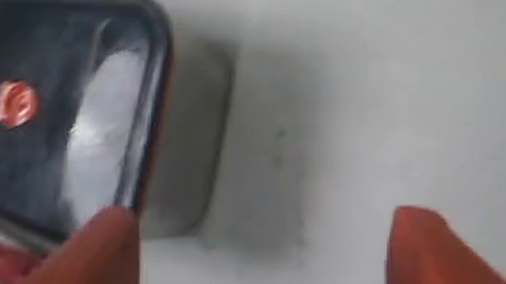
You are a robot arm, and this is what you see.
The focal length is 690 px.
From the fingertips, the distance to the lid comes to 12.4 in.
